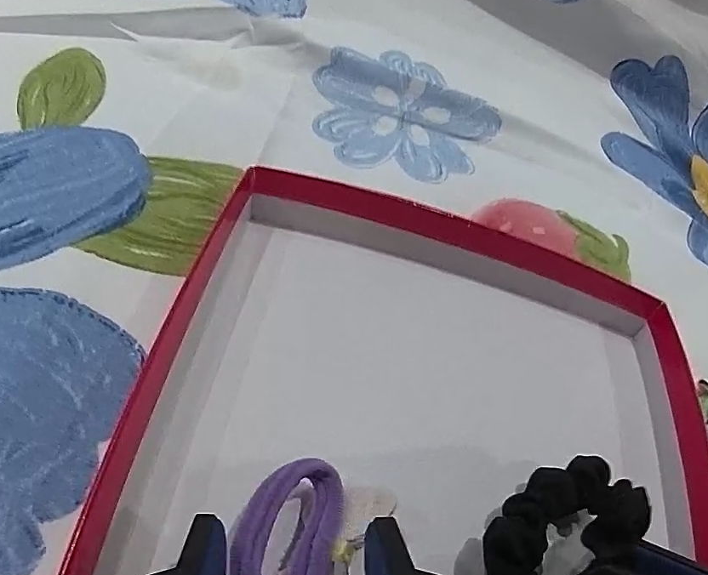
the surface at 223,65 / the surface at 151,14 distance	60 millimeters
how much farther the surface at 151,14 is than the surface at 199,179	49 millimeters
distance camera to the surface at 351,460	164 millimeters
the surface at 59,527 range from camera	117 millimeters
